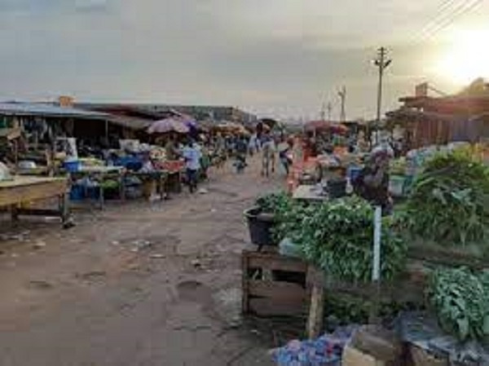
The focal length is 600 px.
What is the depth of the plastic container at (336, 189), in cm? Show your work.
Edges: (327, 188), (346, 188)
Physical size ≈ 28.7 cm
Size in pixels = 346 − 327 = 19 px
Distance = focal length × physical size / size in pixels = 600 × 28.7 / 19 = 906.3 cm
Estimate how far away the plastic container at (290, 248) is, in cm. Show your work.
Edges: (278, 247), (300, 247)
Physical size ≈ 21.2 cm
Size in pixels = 300 − 278 = 22 px
Distance = focal length × physical size / size in pixels = 600 × 21.2 / 22 = 578.2 cm
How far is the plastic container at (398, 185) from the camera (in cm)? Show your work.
Edges: (397, 175), (397, 196)
Physical size ≈ 30.2 cm
Size in pixels = 196 − 175 = 21 px
Distance = focal length × physical size / size in pixels = 600 × 30.2 / 21 = 862.9 cm
